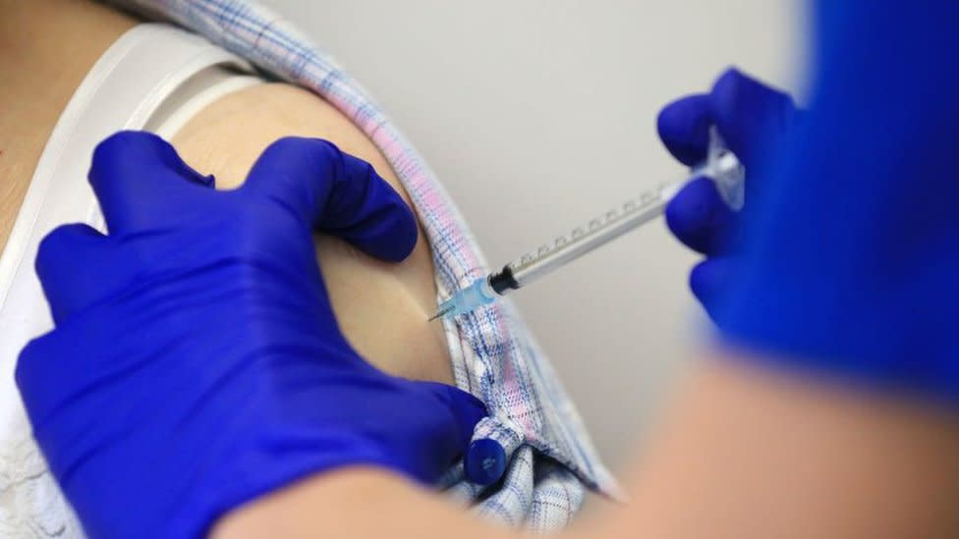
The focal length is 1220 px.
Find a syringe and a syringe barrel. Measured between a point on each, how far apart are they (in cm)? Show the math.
Syringe: pixel (597, 231), depth ≈ 38.9 cm
Syringe barrel: pixel (588, 236), depth ≈ 39.1 cm
Offset in the image plane ≈ 0.3 cm
Depth offset = 39.1 − 38.9 = 0.2 cm
Total distance = √(offset in the image plane² + depth offset²) = √(0.3² + 0.2²) = 0.4 cm
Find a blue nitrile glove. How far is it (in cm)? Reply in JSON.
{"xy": [701, 196], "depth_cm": 35.8}
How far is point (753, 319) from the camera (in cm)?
25.3
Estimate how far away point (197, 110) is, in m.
0.448
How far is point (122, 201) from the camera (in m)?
0.372
